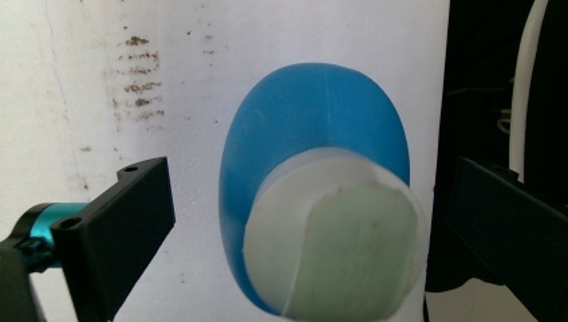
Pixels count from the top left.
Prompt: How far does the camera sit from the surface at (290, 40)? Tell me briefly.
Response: It's 22.1 cm away.

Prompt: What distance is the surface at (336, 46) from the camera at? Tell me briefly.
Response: It's about 22.3 cm away.

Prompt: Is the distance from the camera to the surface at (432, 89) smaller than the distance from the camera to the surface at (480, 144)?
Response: Yes

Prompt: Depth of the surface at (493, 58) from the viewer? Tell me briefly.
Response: Estimated at 31.8 cm.

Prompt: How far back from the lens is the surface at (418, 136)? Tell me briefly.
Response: It's about 23.9 cm away.

